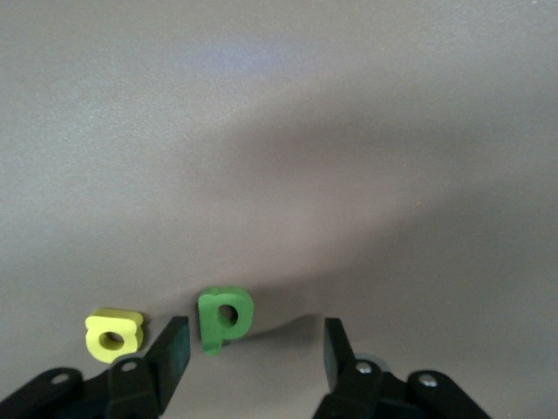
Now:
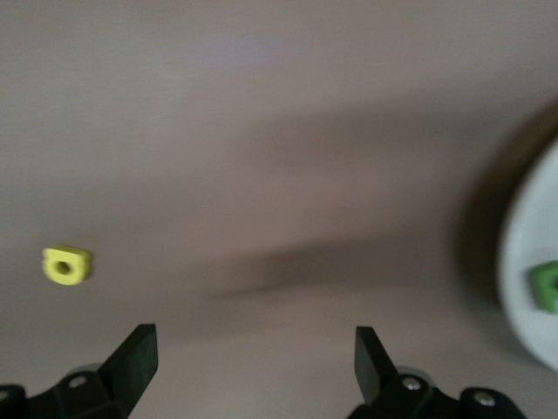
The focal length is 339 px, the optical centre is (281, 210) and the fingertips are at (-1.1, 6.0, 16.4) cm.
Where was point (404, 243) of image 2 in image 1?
out of view
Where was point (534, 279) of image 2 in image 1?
out of view
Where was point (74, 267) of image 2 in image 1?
[123, 337]
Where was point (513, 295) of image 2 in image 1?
out of view
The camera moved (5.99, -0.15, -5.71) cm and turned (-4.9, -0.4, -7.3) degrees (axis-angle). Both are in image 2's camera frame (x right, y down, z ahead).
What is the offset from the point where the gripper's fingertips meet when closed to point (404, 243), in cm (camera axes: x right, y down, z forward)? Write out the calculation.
In image 1: out of view, so can't triangulate
Depth by eye ≈ 21.0 cm
Right of the camera = (x − centre x) × depth ÷ focal length = (404 − 281) × 21.0 ÷ 339 = 7.6 cm
Down from the camera = (y − centre y) × depth ÷ focal length = (243 − 210) × 21.0 ÷ 339 = 2.0 cm
From the fingertips = (right, down, depth) − fingertips = (7.6, 2.0, 21.0) − (-1.1, 6.0, 16.4) = (8.7, -4.0, 4.6) cm
Between the fingers? no
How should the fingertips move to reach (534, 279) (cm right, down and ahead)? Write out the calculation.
In image 1: out of view, so can't triangulate
Depth by eye ≈ 20.5 cm
Right of the camera ≈ 15.5 cm
Down from the camera ≈ 4.2 cm
From the fingertips = (right, down, depth) − fingertips = (15.5, 4.2, 20.5) − (-1.1, 6.0, 16.4) = (16.6, -1.8, 4.1) cm
Between the fingers? no
